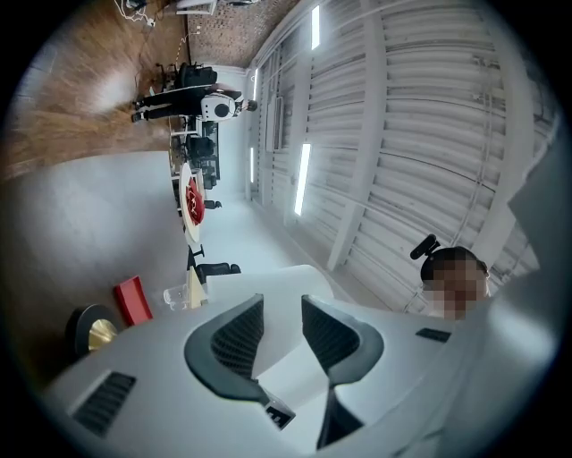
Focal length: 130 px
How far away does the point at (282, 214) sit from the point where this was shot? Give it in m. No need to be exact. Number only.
4.60
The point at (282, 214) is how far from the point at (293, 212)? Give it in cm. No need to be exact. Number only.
91
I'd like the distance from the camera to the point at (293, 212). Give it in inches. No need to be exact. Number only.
148
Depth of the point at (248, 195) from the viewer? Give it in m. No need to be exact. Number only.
5.60
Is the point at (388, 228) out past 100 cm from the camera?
yep
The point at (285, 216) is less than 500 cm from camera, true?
yep
